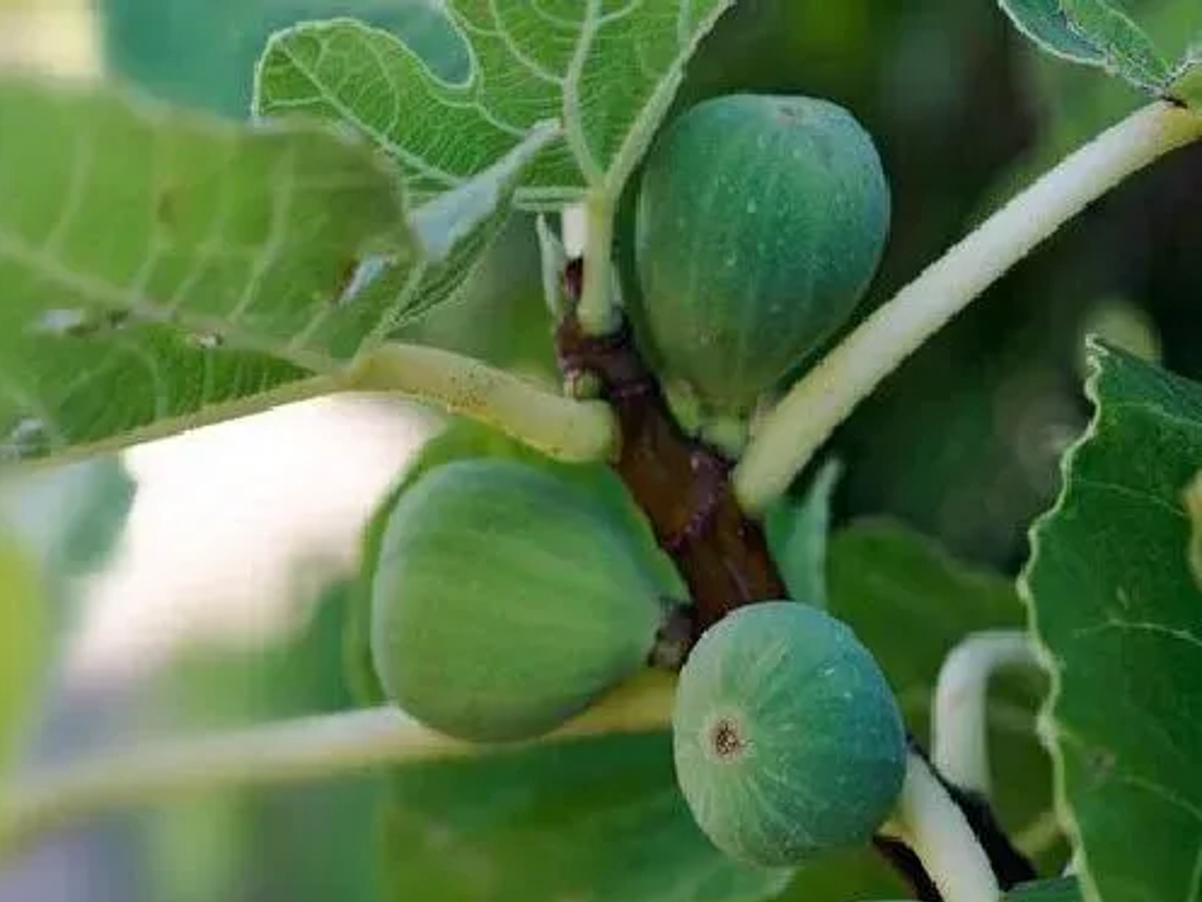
Looking at this photo, what's the depth of the brown woody stem? A rough figure will do. Tell me briefly.
Answer:
About 471 millimetres.
Work out how far the surface at (x=847, y=199) is from the small emerging fruit located at (x=755, y=240). A rough figure will do. Tell me briefly.
Answer:
Estimated: 14 millimetres.
Checking: how far is the brown woody stem located at (x=671, y=470) from the surface at (x=1176, y=547)? A rough figure will do. Tell me briefly.
Answer:
Approximately 67 millimetres.
Need depth of the small emerging fruit located at (x=755, y=240) from the camera. A rough figure will do. Tell me briefly.
Answer:
Approximately 465 millimetres.
Measure how far the surface at (x=1089, y=782) and the surface at (x=363, y=729) are from each other. A rough figure will do. Tell me briefly.
Answer:
Around 117 millimetres.
Need depth of the surface at (x=363, y=729) from the camera. A rough figure will do. Tell me briefly.
Answer:
Depth: 501 millimetres.
